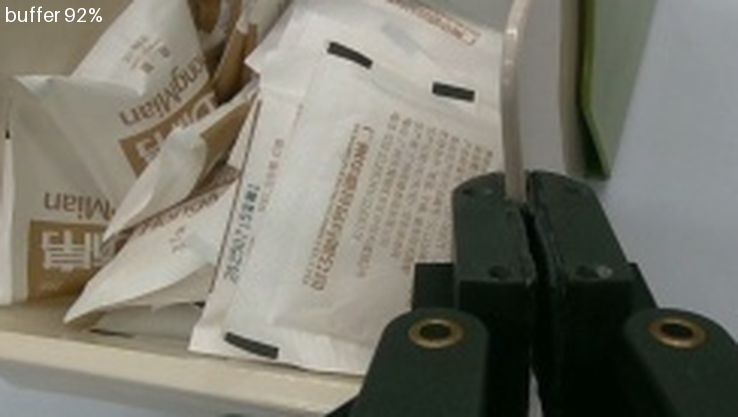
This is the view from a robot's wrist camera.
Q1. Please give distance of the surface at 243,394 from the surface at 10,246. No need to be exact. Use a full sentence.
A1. distance from the surface at 243,394 to the surface at 10,246 is roughly 86 mm

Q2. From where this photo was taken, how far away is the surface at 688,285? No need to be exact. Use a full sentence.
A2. From where the picture was taken, the surface at 688,285 is about 185 mm away.

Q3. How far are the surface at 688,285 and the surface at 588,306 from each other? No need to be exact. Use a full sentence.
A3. The surface at 688,285 and the surface at 588,306 are 131 mm apart.

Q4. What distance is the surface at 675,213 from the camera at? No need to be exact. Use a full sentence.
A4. Judging by eye, the surface at 675,213 is 200 mm from the camera.

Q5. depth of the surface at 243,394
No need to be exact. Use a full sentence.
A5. The surface at 243,394 is at a depth of 128 mm.

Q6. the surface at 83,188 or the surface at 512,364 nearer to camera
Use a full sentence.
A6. Of the surface at 83,188 and the surface at 512,364, the one in front from the camera's view is the surface at 512,364.

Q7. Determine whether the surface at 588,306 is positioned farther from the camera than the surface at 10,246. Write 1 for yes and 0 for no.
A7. 0

